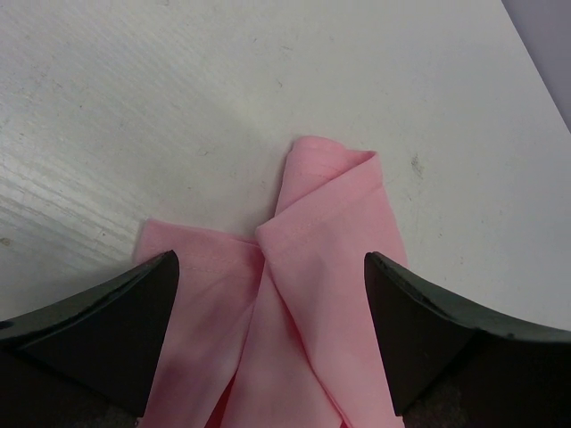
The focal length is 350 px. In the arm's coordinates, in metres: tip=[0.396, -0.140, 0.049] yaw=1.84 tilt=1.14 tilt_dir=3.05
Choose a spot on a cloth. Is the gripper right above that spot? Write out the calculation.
Cloth: pixel (270, 345)
Where the gripper would land: (239, 258)
Gap right in the image ≈ 0.017 m
Gap up in the image ≈ -0.043 m
Image right, in the arm's axes = (cos(yaw), sin(yaw)) = (cos(1.84), sin(1.84)) = (-0.266, 0.964)
Image up, in the arm's axes = (-sin(yaw), cos(yaw)) = (-0.964, -0.266)
Move = gap right · image right + gap up · image up = 0.017 · (-0.266, 0.964) + (-0.043) · (-0.964, -0.266) = (0.037, 0.028) m
Goal = tip + move = (0.396, -0.140) + (0.037, 0.028) = (0.433, -0.112) m
Length of the move = √(0.037² + 0.028²) = 0.046 m
Lined up (within 0.02 m)? 0.046 ≥ 0.02, so no
